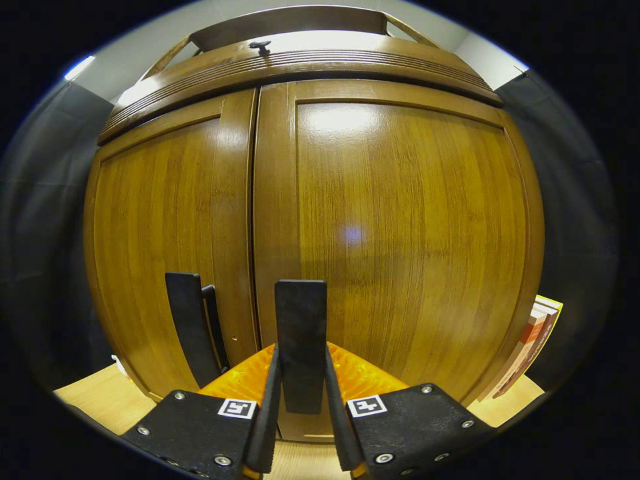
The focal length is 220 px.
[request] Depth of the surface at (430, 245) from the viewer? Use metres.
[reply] 0.174
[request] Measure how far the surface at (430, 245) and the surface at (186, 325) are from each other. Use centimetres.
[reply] 22.6
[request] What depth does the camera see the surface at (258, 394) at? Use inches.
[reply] 2.8
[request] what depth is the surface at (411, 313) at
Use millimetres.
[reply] 179
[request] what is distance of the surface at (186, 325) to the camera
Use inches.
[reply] 5.5
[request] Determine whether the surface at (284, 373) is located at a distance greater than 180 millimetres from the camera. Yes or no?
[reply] No
